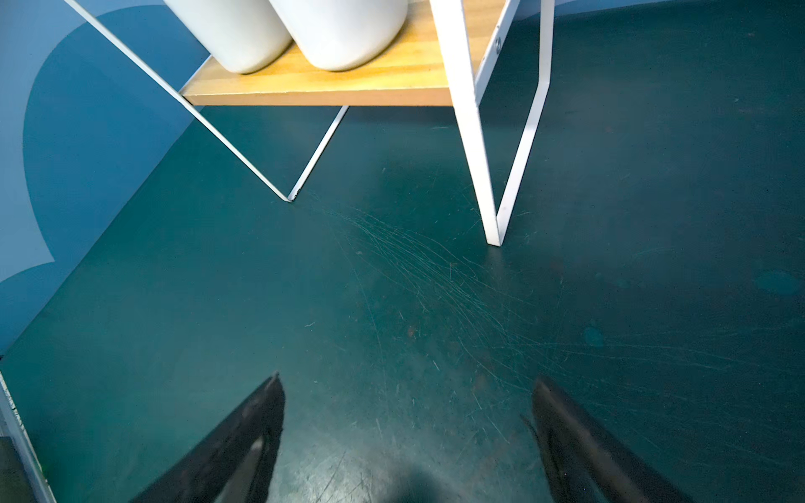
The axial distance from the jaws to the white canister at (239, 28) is 19 centimeters.
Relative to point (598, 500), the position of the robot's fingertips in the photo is higher.
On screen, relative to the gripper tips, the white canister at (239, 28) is higher.
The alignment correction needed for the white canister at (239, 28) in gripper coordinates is 12 centimeters left and 12 centimeters up.
